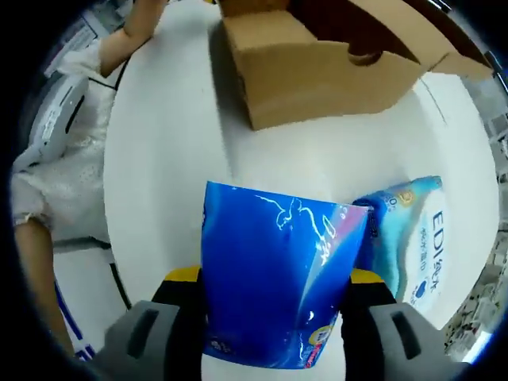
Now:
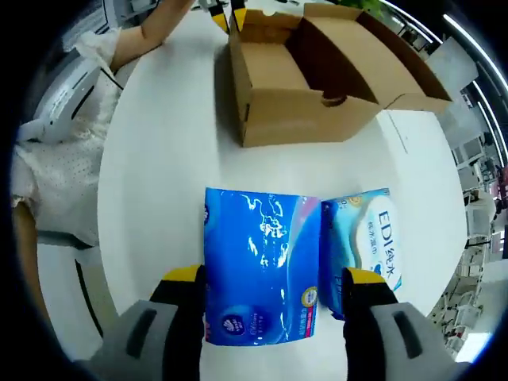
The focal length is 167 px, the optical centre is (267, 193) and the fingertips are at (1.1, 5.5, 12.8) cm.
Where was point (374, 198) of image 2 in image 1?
[428, 194]
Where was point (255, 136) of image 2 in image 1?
[263, 112]
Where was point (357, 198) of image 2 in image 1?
[409, 195]
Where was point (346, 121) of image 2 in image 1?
[385, 84]
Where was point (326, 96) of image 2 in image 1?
[353, 52]
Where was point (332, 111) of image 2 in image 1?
[365, 72]
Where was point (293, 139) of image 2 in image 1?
[318, 111]
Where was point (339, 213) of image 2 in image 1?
[387, 218]
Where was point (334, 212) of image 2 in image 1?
[381, 216]
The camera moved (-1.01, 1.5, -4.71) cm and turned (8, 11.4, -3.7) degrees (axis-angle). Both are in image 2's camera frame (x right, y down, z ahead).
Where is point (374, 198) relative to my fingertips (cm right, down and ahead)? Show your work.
Same point in image 1: (428, 194)
Lens distortion: noticeable, but triangulation still works here
Corrected for the turn = (428, 194) rotated by (-8, -11.4, 3.7) degrees = (374, 224)
Shift in y = 224 − 198 = 26 px
Pixels from centre = 224 − 193 = 31 px
Depth = (focal length × move down − pixels from centre × move ahead) ÷ shift = (167 × 1.5 − 31 × (-4.71)) ÷ 26 = (250.5 − (-146.01)) ÷ 26 = 396.51 ÷ 26 = 15.3 cm
Right of the camera ≈ 11.4 cm
Down from the camera ≈ 0.5 cm
Offset = (right, down, depth) − fingertips = (11.4, 0.5, 15.3) − (1.1, 5.5, 12.8) = (10.3, -5.0, 2.5) cm
Between the fingers? no
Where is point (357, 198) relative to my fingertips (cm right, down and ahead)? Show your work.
Same point in image 1: (409, 195)
Lens distortion: noticeable, but triangulation still works here
Corrected for the turn = (409, 195) rotated by (-8, -11.4, 3.7) degrees = (360, 224)
Shift in y = 224 − 198 = 26 px
Pixels from centre = 224 − 193 = 31 px
Depth = (focal length × move down − pixels from centre × move ahead) ÷ shift = (167 × 1.5 − 31 × (-4.71)) ÷ 26 = (250.5 − (-146.01)) ÷ 26 = 396.51 ÷ 26 = 15.3 cm
Right of the camera ≈ 9.2 cm
Down from the camera ≈ 0.5 cm
Offset = (right, down, depth) − fingertips = (9.2, 0.5, 15.3) − (1.1, 5.5, 12.8) = (8.1, -5.0, 2.5) cm
Between the fingers? no
